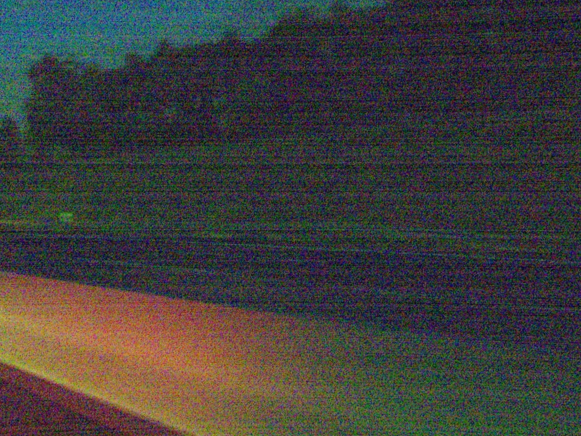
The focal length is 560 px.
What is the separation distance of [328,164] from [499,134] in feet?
32.6

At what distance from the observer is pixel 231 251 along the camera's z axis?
20.4 metres

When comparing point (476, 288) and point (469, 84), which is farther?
point (469, 84)

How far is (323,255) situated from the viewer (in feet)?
60.0

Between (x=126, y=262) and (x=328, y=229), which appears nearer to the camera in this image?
(x=126, y=262)

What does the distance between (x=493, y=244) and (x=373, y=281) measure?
1135 cm

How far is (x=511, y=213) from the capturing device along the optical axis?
23618 millimetres

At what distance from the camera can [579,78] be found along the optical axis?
42370 mm

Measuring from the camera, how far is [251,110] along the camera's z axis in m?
63.9

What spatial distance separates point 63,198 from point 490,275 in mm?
45552

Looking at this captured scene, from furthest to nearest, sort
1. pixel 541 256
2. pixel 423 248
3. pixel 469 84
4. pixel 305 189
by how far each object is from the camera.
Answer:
pixel 469 84 → pixel 305 189 → pixel 423 248 → pixel 541 256

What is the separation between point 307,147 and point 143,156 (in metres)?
27.6

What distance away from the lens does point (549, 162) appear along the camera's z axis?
86.3 feet

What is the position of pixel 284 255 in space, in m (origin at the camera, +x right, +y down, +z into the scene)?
(-0.22, 1.19, 18.32)

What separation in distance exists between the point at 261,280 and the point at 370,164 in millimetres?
20790

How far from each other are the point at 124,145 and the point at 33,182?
1691cm

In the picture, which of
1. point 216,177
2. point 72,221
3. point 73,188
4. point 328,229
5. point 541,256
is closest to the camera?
point 541,256

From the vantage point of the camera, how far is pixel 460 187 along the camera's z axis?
1060 inches

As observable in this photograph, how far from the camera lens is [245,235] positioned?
103 feet

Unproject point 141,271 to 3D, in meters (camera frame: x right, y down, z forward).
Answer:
(-3.81, 1.32, 14.11)

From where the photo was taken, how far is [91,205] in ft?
151

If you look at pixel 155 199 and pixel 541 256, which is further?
pixel 155 199

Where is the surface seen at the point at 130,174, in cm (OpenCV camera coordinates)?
(-1435, -379, 4927)
